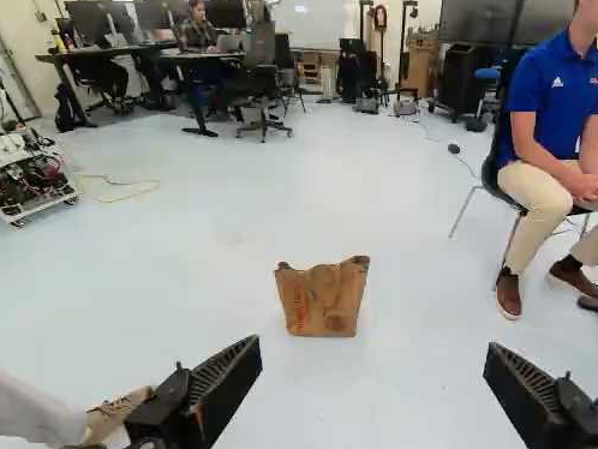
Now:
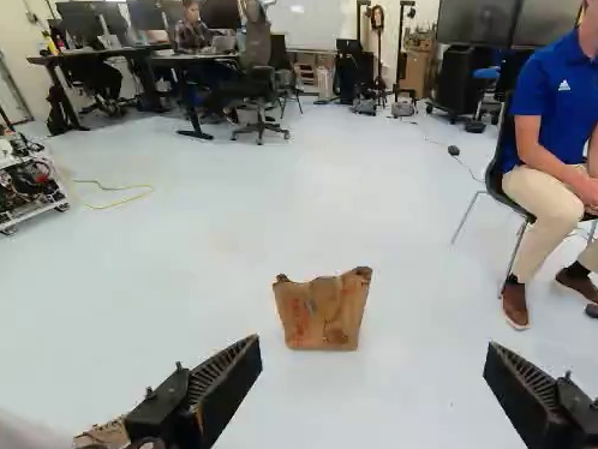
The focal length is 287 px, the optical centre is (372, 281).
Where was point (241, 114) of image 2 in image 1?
[246, 112]
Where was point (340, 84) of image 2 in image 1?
[343, 83]
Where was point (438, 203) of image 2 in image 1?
[438, 199]
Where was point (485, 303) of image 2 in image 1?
[480, 294]
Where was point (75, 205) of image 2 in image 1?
[83, 199]
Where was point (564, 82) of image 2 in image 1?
[558, 79]
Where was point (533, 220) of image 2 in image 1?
[525, 213]
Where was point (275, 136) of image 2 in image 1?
[278, 133]
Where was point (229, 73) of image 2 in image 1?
[234, 72]
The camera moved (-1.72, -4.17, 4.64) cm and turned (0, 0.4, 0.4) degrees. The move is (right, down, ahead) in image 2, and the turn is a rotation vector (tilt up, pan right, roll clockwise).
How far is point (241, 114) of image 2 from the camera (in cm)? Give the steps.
In image 1: (246, 112)
Lens distortion: small
Without the rotation = (246, 112) rotated by (0, -0.4, -0.4) degrees = (242, 112)
Parallax in y = 112 - 114 = -2 px, too small to triangulate
Estimated depth ≈ 340.3 cm
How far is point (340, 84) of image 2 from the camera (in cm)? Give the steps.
In image 1: (343, 83)
Lens distortion: small
Without the rotation = (343, 83) rotated by (0, -0.4, -0.4) degrees = (340, 83)
Parallax in y = 83 - 84 = -1 px, too small to triangulate
Estimated depth ≈ 485.9 cm
